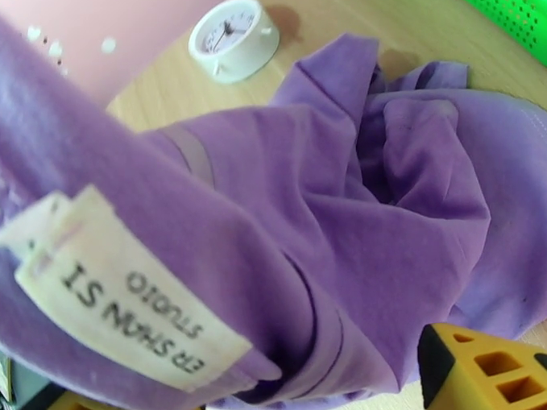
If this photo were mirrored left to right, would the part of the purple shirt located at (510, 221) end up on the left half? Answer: yes
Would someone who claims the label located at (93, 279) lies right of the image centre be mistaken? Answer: yes
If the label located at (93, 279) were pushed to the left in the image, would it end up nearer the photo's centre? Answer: no
